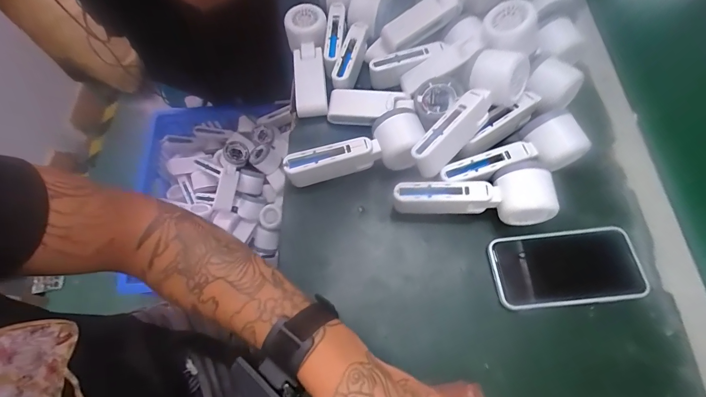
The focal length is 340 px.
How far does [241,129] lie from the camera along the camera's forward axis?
840 millimetres

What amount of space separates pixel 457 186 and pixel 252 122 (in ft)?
1.96

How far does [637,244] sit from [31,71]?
1457mm

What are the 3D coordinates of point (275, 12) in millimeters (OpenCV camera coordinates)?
(-123, -297, 547)

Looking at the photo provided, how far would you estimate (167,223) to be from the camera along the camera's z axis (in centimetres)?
31.3

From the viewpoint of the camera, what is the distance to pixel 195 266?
11.62 inches

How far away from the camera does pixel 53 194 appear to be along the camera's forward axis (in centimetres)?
26.1

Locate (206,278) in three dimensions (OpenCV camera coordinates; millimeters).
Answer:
(-125, 68, 293)

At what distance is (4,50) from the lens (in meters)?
0.96

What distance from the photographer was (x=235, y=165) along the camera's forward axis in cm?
74.9

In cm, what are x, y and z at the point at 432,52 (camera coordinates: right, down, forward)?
(10.0, -18.4, 43.3)

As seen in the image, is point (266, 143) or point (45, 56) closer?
point (266, 143)

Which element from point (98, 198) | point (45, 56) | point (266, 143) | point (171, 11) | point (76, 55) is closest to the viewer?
point (98, 198)

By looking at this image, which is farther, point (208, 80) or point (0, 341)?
point (208, 80)

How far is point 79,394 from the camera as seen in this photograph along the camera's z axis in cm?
27.4

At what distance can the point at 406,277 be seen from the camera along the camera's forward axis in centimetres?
37.1

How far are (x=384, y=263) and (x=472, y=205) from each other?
4.57 inches

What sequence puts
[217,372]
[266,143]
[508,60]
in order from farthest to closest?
[266,143] → [217,372] → [508,60]

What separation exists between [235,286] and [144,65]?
0.74 metres

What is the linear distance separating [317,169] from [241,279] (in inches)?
6.00

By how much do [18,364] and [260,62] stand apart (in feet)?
2.15

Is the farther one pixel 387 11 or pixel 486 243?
pixel 387 11

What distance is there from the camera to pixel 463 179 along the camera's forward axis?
36.9 centimetres
